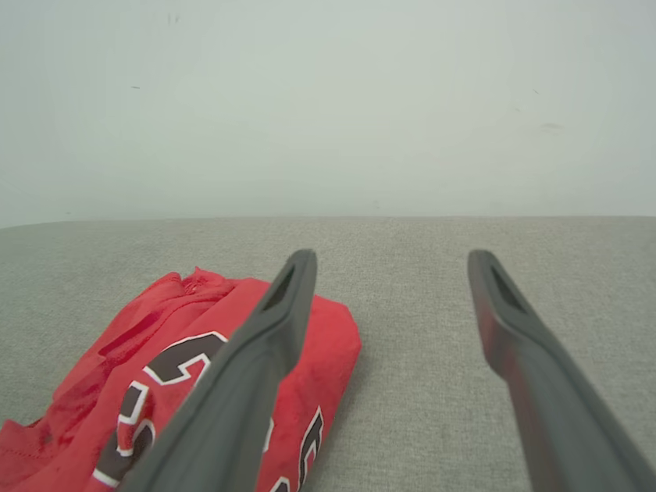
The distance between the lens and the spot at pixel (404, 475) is 20.8 centimeters.
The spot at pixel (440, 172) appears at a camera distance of 58.9 centimeters.
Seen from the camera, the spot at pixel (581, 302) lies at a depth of 28.6 centimeters.
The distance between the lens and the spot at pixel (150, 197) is 76.3 centimeters.
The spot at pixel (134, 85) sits 65.1 centimeters from the camera.
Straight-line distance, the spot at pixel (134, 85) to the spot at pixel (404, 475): 68.5 centimeters.
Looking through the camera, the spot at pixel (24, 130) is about 75.6 centimeters away.
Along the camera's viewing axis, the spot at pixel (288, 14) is 53.1 centimeters out.
